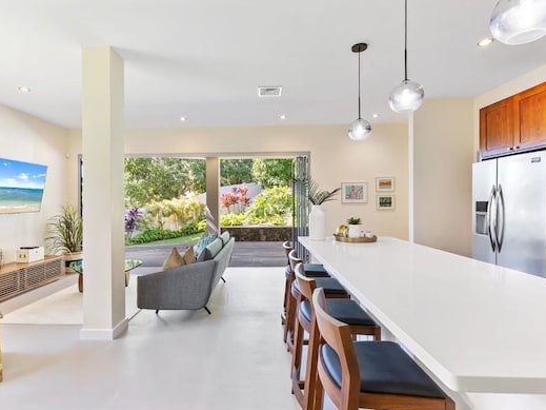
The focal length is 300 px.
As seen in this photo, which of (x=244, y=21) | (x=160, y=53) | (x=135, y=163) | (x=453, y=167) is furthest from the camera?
(x=135, y=163)

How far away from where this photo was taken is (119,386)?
208cm

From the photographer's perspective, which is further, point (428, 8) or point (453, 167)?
point (453, 167)

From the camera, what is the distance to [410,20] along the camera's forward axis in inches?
98.2

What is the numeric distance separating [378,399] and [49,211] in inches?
241

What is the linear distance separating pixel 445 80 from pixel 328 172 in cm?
243

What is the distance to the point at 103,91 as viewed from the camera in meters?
2.71

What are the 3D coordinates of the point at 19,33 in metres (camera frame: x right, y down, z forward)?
(-2.19, -1.48, 2.38)

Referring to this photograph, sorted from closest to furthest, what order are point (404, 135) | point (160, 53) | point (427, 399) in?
point (427, 399)
point (160, 53)
point (404, 135)

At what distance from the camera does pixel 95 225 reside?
2.72 m

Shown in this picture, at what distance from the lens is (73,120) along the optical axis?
5053 millimetres

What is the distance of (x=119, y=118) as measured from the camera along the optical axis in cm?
290

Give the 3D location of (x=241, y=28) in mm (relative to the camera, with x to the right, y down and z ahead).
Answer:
(-276, -1490, 2497)

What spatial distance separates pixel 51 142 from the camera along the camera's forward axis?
516cm

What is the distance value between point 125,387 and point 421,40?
3.75m

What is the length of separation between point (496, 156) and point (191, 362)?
407 cm

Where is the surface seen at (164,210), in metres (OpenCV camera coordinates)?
(-3.69, 0.17, 9.83)

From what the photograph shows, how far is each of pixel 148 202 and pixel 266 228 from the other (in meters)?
4.10

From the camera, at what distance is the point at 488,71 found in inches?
142

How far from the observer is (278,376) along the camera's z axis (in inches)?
90.2

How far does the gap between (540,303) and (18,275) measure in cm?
545

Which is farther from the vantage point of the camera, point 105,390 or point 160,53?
point 160,53

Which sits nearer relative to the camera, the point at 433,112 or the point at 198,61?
the point at 198,61
